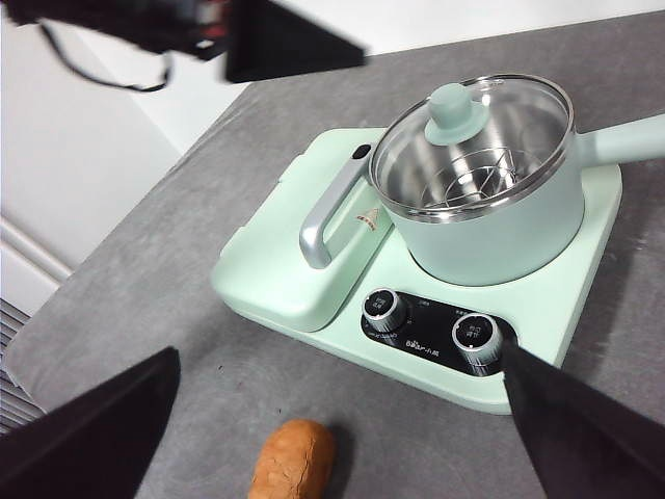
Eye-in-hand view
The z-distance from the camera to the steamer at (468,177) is 15.3 in.
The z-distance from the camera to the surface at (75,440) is 3.2 in.
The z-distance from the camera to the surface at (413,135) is 16.0 in.
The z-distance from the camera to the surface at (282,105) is 36.9 in.
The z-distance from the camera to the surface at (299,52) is 11.7 in.
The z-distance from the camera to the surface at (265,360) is 20.3 in.
